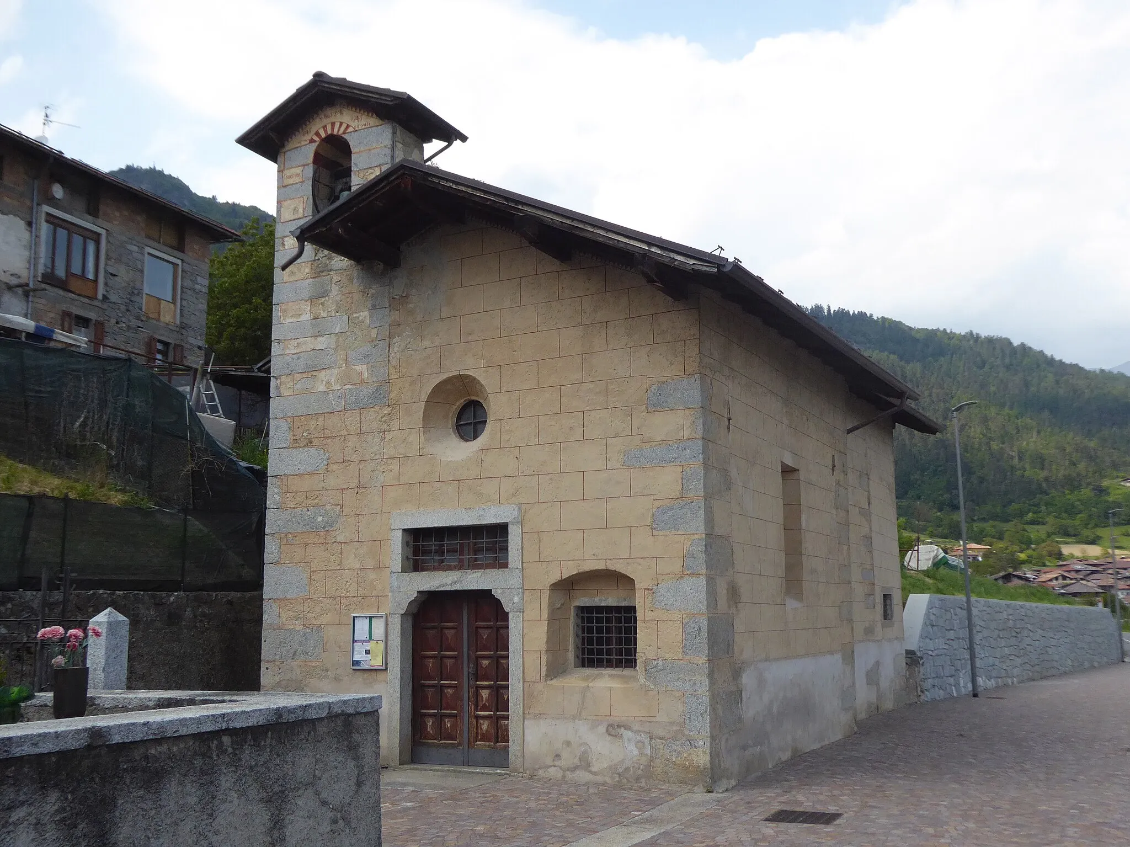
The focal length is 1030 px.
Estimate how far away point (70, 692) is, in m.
6.145
